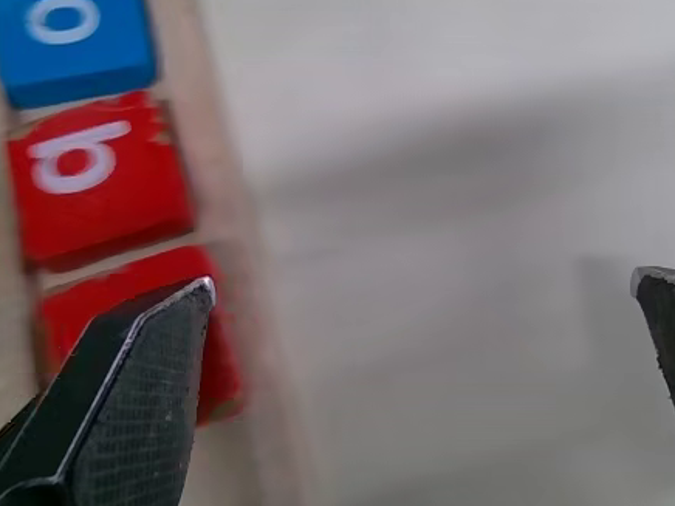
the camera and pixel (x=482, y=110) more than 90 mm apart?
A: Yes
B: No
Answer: A: Yes
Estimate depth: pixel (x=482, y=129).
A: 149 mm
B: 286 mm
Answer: A: 149 mm
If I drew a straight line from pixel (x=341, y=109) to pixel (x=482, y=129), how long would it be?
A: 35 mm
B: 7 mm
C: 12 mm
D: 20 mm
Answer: A: 35 mm
